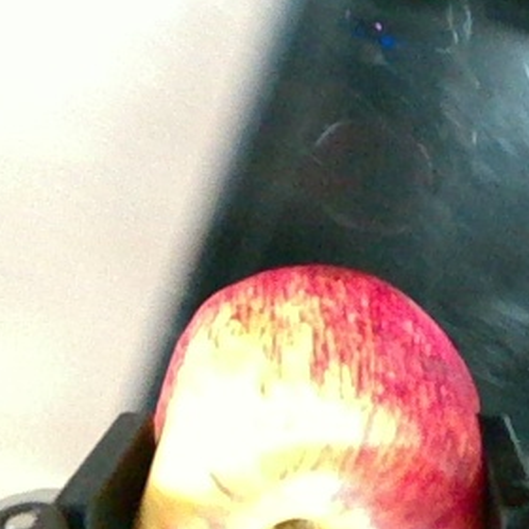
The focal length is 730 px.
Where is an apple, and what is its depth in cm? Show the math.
Pixel: (310, 505)
Edges: (155, 451), (480, 451)
Size in the image = 480 - 155 = 325 px
True size ≈ 6.1 cm
Depth = focal length · true size / size in the image = 730 · 6.1 / 325 = 13.7 cm
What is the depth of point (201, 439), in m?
0.13
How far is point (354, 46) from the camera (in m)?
0.27
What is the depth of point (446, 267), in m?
0.29
